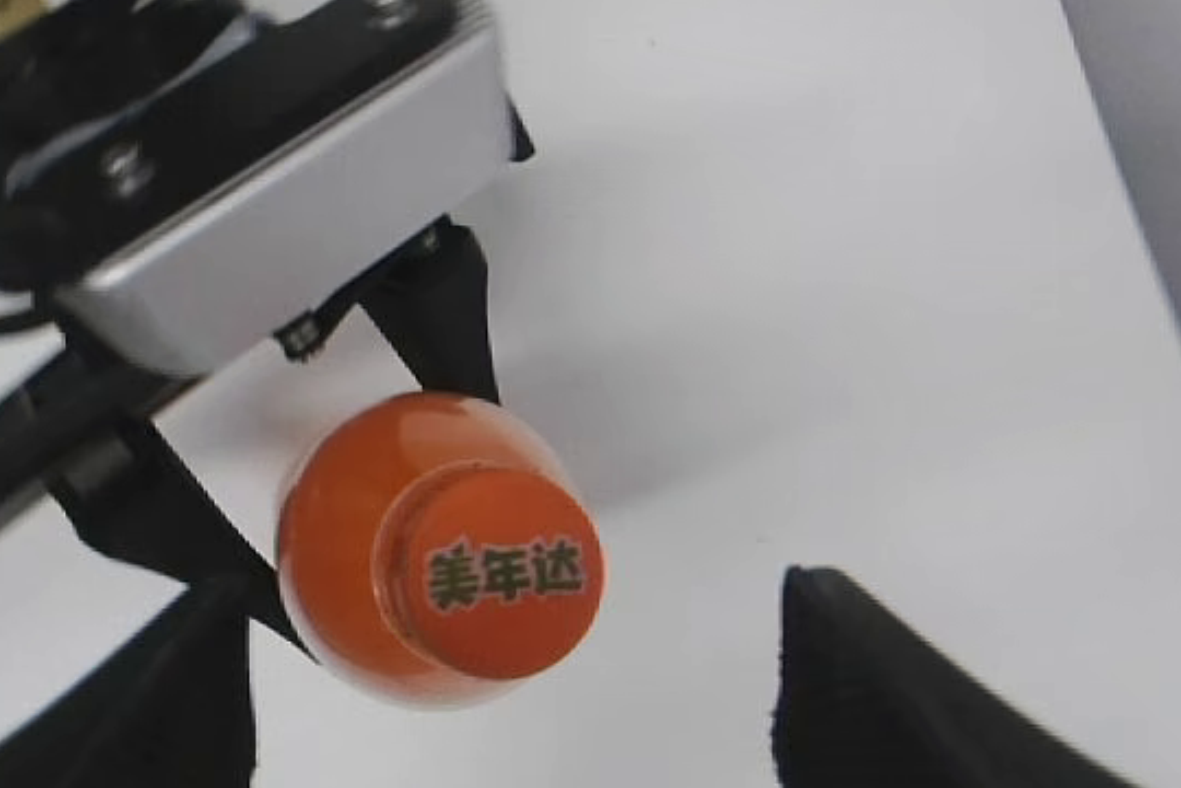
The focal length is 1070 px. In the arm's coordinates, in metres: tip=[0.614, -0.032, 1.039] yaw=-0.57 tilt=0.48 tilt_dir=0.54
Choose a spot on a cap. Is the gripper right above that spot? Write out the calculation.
Cap: pixel (488, 572)
Going straight down, the gripper lands at: (476, 619)
Offset right in the picture ≈ 0.002 m
Offset up in the picture ≈ 0.006 m
Picture right, in the arm's axes = (cos(yaw), sin(yaw)) = (cos(-0.57), sin(-0.57)) = (0.842, -0.540)
Picture up, in the arm's axes = (-sin(yaw), cos(yaw)) = (0.540, 0.842)
Move = offset right * picture right + offset up * picture up = 0.002 * (0.842, -0.540) + 0.006 * (0.540, 0.842) = (0.005, 0.004) m
Goal = tip + move = (0.614, -0.032) + (0.005, 0.004) = (0.619, -0.028) m
Length of the move = sqrt(0.005^2 + 0.004^2) = 0.006 m
Lined up (within 0.02 m)? 0.006 < 0.02, so yes
